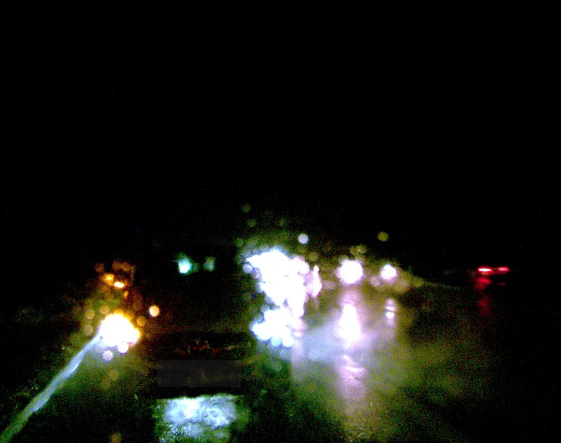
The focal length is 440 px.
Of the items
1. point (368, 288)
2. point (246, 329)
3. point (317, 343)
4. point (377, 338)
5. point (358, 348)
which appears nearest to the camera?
point (246, 329)

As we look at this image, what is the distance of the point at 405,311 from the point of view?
11936 millimetres

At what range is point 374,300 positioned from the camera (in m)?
16.4

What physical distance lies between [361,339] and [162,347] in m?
3.16

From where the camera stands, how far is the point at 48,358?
18.6 feet

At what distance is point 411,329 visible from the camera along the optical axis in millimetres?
9160

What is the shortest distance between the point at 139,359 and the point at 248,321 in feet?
3.56

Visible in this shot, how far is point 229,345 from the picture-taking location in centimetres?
369

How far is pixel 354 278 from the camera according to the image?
16484 mm

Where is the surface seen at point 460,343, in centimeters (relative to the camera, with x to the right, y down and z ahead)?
(177, 121, 453)

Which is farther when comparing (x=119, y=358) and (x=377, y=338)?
(x=377, y=338)

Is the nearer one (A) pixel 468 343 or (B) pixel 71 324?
(A) pixel 468 343

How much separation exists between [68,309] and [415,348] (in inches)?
352

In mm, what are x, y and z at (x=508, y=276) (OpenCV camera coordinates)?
(13563, 3391, 28104)

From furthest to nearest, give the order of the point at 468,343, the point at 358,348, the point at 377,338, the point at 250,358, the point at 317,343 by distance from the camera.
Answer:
the point at 317,343 > the point at 358,348 > the point at 377,338 > the point at 468,343 > the point at 250,358

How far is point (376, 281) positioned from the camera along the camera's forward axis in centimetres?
1650

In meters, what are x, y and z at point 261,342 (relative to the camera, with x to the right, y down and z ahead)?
(-0.17, 1.09, 3.90)

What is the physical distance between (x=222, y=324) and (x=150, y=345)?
2.29 ft

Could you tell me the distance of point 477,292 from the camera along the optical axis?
1864 cm

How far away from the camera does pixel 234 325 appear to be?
397 cm

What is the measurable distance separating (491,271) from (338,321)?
2506 cm

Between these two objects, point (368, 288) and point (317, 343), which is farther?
point (368, 288)

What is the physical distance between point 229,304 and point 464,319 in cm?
232
